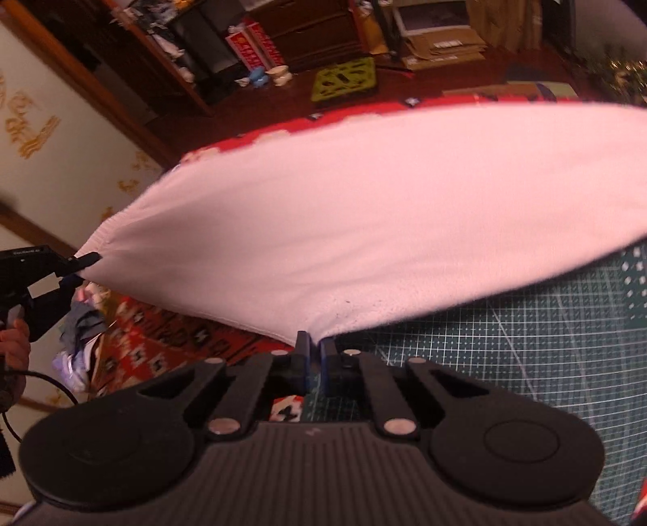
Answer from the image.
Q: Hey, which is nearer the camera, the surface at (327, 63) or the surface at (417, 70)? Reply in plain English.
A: Of the surface at (327, 63) and the surface at (417, 70), nearest the camera position is the surface at (417, 70).
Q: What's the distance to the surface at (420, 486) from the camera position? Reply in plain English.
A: Seen from the camera, the surface at (420, 486) lies at a depth of 0.040 m.
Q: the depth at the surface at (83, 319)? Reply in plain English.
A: From the viewpoint of this photo, the surface at (83, 319) is 0.886 m away.
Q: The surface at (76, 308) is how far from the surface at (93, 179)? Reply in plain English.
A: Measured in 3D, the distance from the surface at (93, 179) to the surface at (76, 308) is 0.671 m.
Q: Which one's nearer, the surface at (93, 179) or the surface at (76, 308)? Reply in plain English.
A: Of the surface at (93, 179) and the surface at (76, 308), the lower depth value goes to the surface at (76, 308).
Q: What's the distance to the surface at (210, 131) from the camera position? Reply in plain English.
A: Along the camera's viewing axis, the surface at (210, 131) is 1.578 m out.
